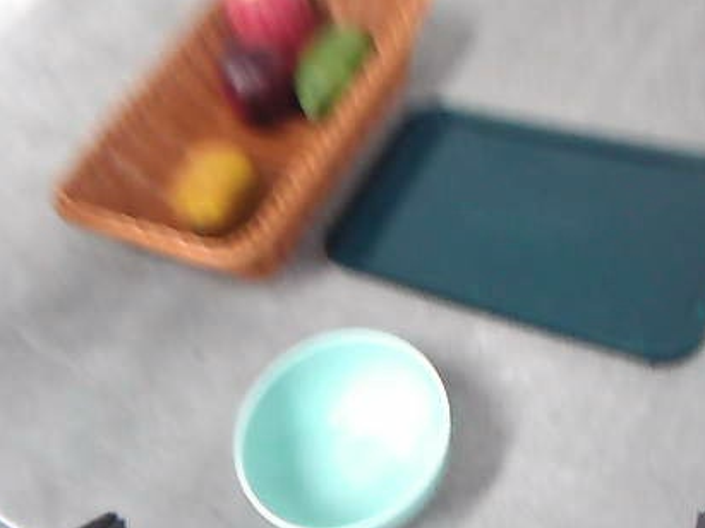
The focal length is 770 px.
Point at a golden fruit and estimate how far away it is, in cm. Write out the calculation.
Position in the image: (211, 186)
Edge pixels: (181, 168), (248, 213)
Size in the image = √((248 - 181)² + (213 - 168)²) = 81 px
True size ≈ 5.9 cm
Depth = focal length × true size / size in the image = 770 × 5.9 / 81 = 56.1 cm
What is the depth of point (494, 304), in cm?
49.9
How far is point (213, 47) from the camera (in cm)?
64.5
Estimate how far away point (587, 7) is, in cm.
63.7
